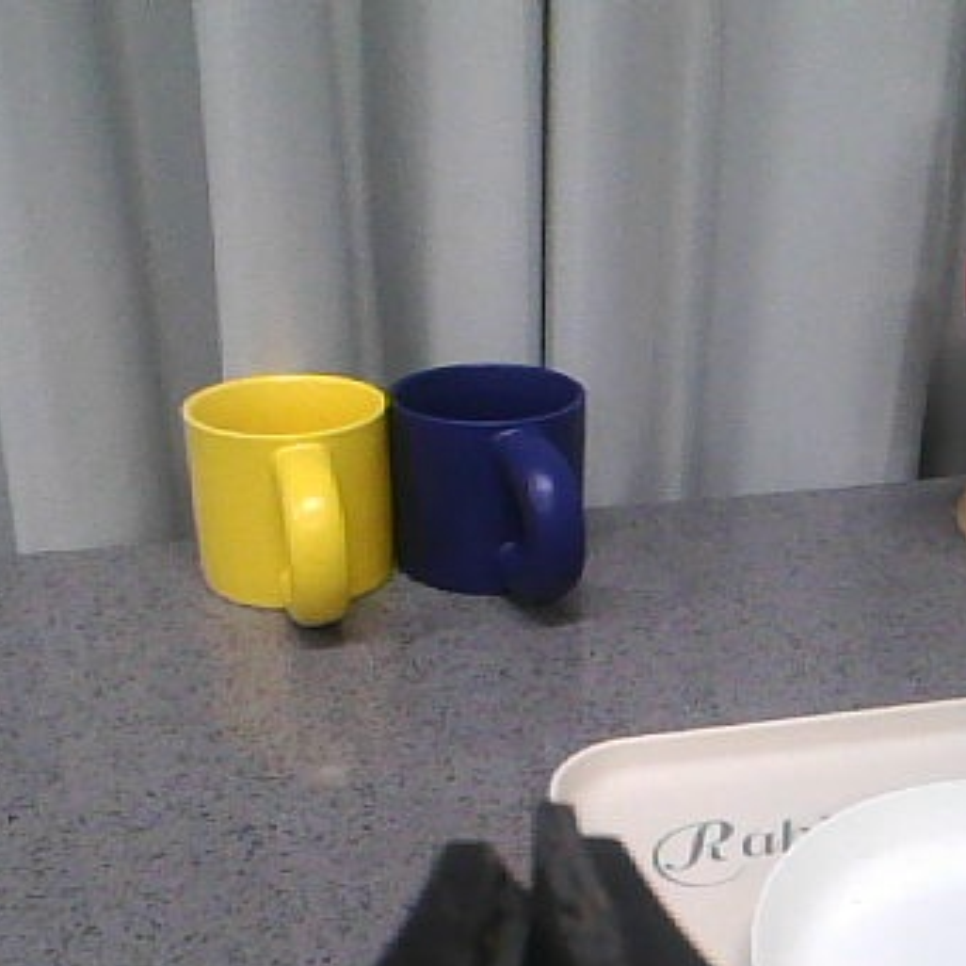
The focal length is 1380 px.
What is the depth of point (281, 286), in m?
0.627
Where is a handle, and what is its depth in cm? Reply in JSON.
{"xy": [306, 478], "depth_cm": 55.5}
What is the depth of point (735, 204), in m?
0.656
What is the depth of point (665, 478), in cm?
71.6
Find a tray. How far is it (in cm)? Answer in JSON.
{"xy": [707, 806], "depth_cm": 46.4}
